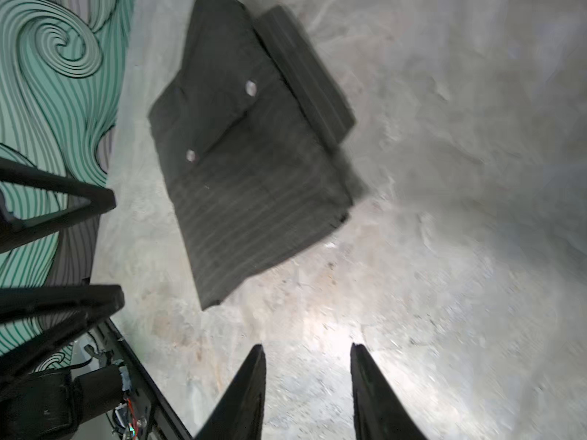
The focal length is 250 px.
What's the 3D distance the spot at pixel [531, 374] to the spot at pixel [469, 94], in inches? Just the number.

6.6

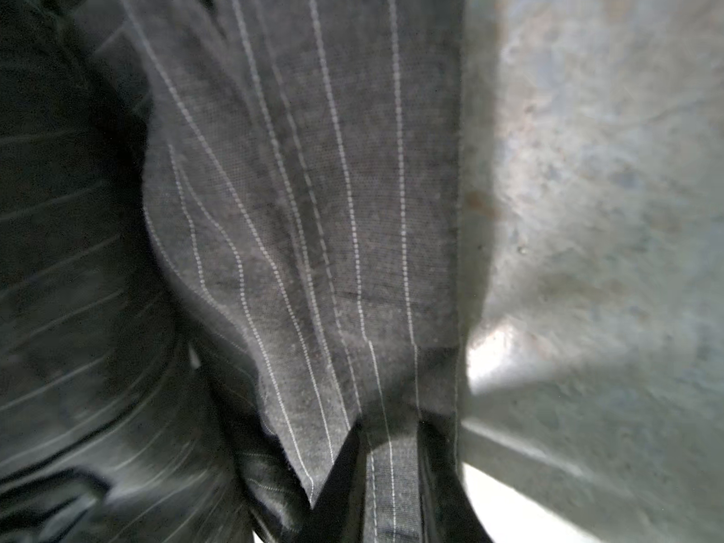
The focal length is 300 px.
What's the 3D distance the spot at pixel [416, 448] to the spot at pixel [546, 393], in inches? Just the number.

1.8

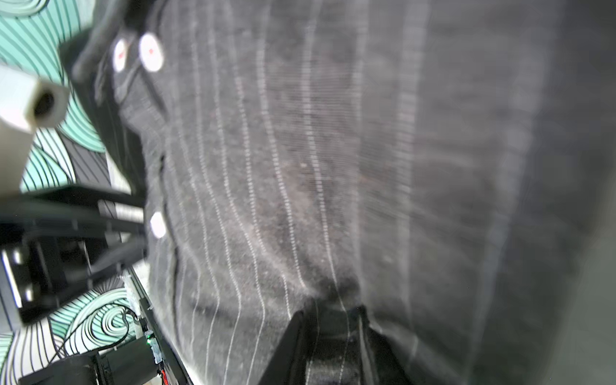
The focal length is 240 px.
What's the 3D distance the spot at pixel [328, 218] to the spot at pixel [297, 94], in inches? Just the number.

1.6

